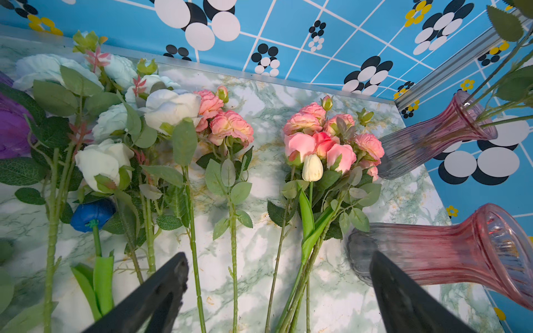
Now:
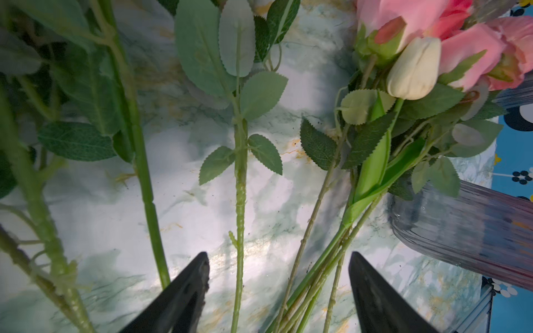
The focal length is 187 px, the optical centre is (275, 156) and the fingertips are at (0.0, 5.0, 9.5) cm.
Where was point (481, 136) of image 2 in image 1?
[365, 191]
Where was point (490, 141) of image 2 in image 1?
[377, 193]
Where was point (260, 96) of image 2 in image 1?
[239, 192]
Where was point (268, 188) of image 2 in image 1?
[251, 244]
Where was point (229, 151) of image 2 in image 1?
[226, 219]
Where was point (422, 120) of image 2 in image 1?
[327, 190]
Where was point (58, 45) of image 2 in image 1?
[166, 187]
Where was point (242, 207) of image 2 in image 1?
[235, 251]
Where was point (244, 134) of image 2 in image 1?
[233, 210]
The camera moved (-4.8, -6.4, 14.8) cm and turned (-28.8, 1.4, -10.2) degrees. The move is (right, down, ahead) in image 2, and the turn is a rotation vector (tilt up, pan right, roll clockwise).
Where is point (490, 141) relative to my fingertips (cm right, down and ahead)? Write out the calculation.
Same point in image 1: (377, 193)
Lens distortion: small
Corrected for the turn = (377, 193) rotated by (28.8, -1.4, 10.2) degrees = (372, 115)
Shift in x = 372 − 490 = -118 px
Pixels from centre = 372 − 275 = 97 px
Depth = (focal length × move right − pixels from centre × move ahead) ÷ shift = (187 × (-4.8) − 97 × 14.8) ÷ (-118) = (-897.6 − 1435.6) ÷ (-118) = -2333.2 ÷ (-118) = 19.8 cm
Right of the camera ≈ 22.9 cm
Down from the camera ≈ -1.5 cm
Offset = (right, down, depth) − fingertips = (22.9, -1.5, 19.8) − (0.0, 5.0, 9.5) = (22.9, -6.5, 10.3) cm
If I closed now, would that point be between the fingertips? no
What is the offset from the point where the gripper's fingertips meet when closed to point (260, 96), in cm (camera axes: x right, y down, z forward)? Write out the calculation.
Same point in image 1: (239, 192)
Lens distortion: small, but non-square pixels can throw off triangulation
Estimated depth ≈ 12.3 cm
Right of the camera ≈ -1.0 cm
Down from the camera ≈ -3.7 cm
Offset = (right, down, depth) − fingertips = (-1.0, -3.7, 12.3) − (0.0, 5.0, 9.5) = (-1.0, -8.7, 2.8) cm
If I closed now, would that point be between the fingertips? no
